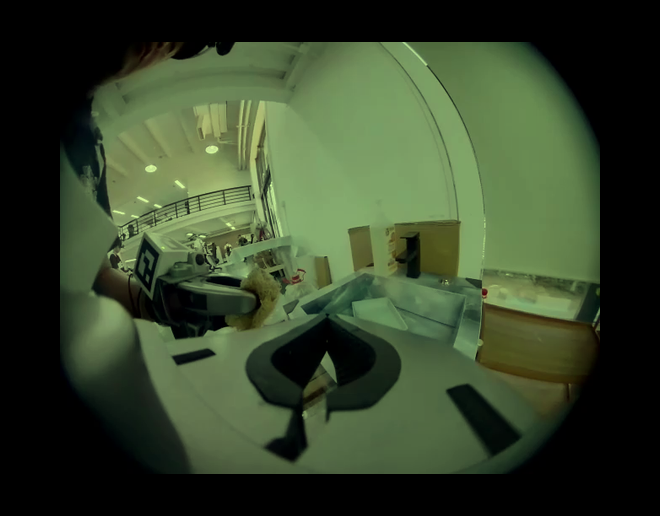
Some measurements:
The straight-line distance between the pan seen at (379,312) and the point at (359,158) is 31 inches.
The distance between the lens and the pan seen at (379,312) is 19 inches.
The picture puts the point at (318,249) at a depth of 50 inches.
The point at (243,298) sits 5 inches from the camera.
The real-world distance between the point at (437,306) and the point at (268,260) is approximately 91 inches.
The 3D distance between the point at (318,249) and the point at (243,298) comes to 46 inches.
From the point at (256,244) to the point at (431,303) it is 52 inches.
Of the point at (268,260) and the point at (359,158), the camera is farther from the point at (268,260).
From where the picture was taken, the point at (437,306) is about 13 inches away.
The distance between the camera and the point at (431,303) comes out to 14 inches.
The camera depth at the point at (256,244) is 44 inches.
